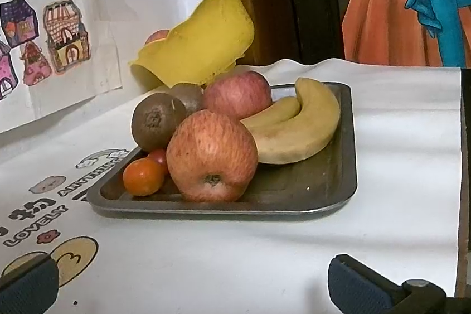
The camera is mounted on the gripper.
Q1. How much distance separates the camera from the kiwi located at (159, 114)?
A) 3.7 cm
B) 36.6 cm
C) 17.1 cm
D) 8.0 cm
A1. B

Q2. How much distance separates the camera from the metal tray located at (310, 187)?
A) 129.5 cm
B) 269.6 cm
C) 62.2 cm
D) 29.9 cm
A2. D

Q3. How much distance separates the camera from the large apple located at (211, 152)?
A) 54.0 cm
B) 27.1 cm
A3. B

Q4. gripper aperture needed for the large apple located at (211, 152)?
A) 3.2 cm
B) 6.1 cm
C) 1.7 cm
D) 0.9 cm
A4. B

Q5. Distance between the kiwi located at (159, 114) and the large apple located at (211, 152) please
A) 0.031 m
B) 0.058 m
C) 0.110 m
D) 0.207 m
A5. C

